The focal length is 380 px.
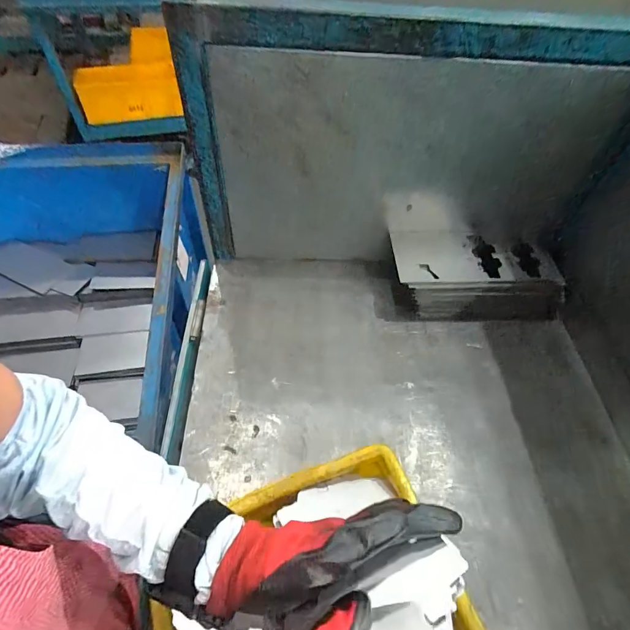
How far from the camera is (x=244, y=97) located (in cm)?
50.0

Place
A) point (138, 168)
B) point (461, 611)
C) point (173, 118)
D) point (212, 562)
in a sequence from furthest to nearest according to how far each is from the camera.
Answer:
point (173, 118), point (138, 168), point (461, 611), point (212, 562)

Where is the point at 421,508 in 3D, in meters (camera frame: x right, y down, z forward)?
(0.084, 0.154, 0.305)

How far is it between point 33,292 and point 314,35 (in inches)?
43.83

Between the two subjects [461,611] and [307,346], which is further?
[307,346]

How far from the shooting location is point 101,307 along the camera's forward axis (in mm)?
1155

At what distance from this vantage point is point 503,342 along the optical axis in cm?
64.8

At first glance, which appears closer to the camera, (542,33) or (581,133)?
(542,33)

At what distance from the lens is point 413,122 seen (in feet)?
1.812

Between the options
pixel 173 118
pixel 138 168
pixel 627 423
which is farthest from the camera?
pixel 173 118

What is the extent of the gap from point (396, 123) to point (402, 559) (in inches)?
20.79

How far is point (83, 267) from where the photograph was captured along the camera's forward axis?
1.198 meters

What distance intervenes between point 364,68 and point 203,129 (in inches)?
9.12

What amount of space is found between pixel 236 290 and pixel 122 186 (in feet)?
2.476

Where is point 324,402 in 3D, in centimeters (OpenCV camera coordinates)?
(1.5, 13.6, 59.8)

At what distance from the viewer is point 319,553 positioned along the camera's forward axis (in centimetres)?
24.8

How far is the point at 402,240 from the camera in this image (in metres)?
0.734

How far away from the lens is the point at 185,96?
509 millimetres

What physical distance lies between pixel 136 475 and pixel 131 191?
1132 millimetres

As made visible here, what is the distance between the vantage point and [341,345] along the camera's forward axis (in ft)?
2.157

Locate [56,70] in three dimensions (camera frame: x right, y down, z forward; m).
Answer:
(-1.391, -1.315, 2.065)

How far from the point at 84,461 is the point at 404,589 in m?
0.256
